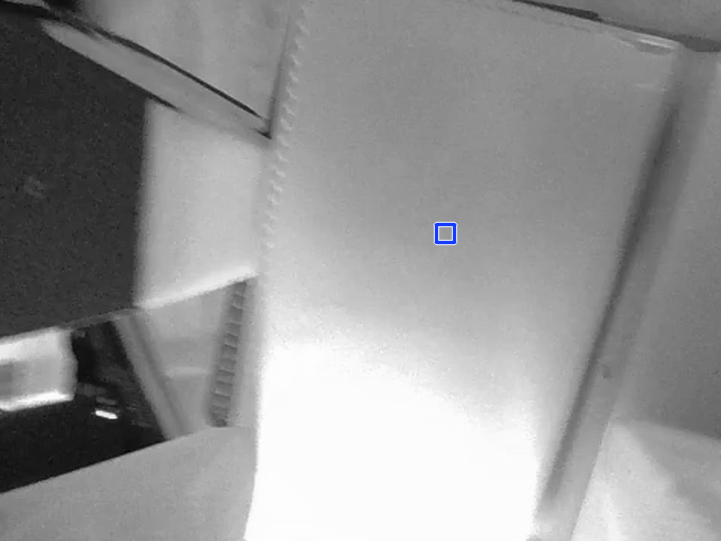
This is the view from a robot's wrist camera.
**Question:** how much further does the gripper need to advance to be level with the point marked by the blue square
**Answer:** 0.7 inches.

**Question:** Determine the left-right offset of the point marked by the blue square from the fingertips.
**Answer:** Right: 0.1 inches.

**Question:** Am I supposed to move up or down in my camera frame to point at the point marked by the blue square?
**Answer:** Up.

